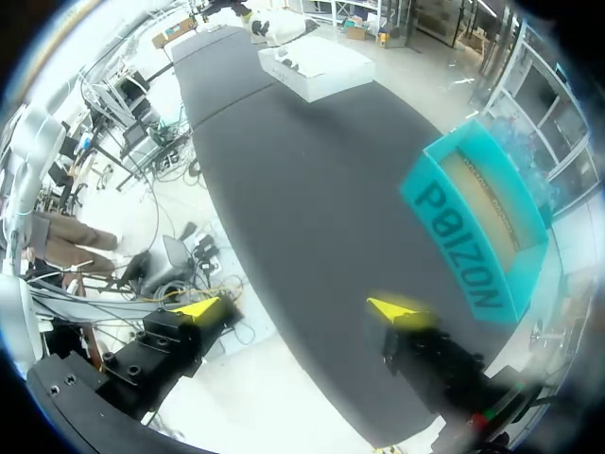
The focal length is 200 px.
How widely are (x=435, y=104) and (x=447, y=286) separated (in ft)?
1.745

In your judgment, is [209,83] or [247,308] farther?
[247,308]

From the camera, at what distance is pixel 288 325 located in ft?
1.257

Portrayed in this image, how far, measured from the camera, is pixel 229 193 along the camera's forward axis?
0.489m

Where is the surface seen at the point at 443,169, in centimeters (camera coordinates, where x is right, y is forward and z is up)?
(41.3, 42.7, 16.6)

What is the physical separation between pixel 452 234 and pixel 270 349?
3.636 ft

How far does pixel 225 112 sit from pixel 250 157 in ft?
0.886

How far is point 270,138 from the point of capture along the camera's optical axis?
523 millimetres

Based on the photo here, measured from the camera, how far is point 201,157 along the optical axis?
0.545 meters

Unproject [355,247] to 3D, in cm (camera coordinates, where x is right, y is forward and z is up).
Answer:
(12.7, 41.0, -3.8)

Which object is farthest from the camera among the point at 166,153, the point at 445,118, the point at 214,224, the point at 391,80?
the point at 166,153

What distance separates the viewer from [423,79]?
1.273 feet

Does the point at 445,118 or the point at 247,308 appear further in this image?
the point at 247,308

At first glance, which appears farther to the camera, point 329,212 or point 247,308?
point 247,308

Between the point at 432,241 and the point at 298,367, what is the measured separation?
3.403ft

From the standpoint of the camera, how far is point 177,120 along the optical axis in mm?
1631

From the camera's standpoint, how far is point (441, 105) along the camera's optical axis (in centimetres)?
39.6

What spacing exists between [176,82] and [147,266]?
292.9cm

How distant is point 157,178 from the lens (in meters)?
1.568

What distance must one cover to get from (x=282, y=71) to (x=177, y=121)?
1734mm

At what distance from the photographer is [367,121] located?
50.3 centimetres

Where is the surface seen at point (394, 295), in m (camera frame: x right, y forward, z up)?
(0.209, 0.370, -0.140)

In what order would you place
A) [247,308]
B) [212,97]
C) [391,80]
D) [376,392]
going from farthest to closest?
[247,308], [212,97], [391,80], [376,392]
